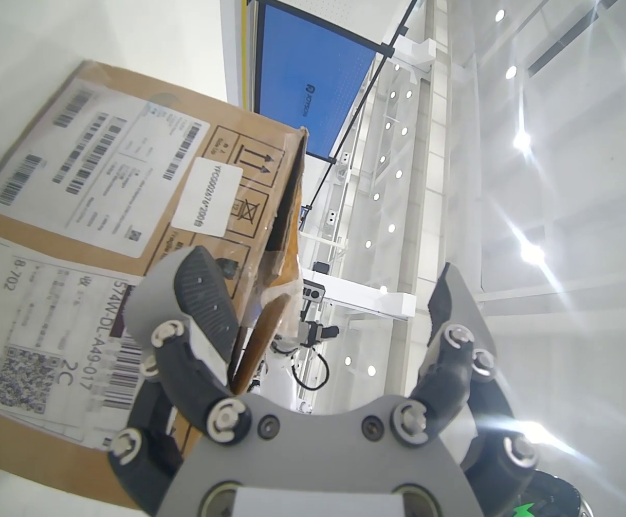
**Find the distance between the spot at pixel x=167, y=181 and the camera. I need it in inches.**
5.5 inches.

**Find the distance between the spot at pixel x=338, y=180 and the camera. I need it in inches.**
250.9 inches.

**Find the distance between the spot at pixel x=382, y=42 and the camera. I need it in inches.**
70.1 inches.

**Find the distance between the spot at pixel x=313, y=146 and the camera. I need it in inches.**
116.2 inches.

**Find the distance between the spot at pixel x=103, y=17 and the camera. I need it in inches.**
6.2 inches.

